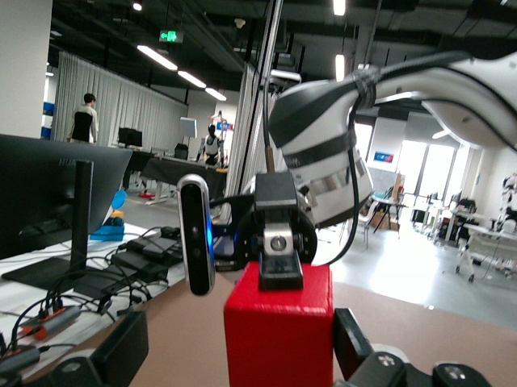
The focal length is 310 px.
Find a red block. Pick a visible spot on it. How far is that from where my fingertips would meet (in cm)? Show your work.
Where the fingertips would meet: at (241, 315), depth ≈ 16.4 cm
Red block: at (279, 330), depth ≈ 14.9 cm
Forward = object depth - fingertip depth = 14.9 - 16.4 = -1.5 cm
Right of the fingertips ≈ 1.9 cm
Down from the fingertips ≈ 0.2 cm
Straight-line distance = sqrt(forward^2 + right^2 + down^2) = sqrt((-1.5)^2 + 1.9^2 + 0.2^2) = 2.4 cm
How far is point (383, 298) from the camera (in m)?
1.163
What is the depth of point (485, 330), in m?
1.059
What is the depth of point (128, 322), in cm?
13.6
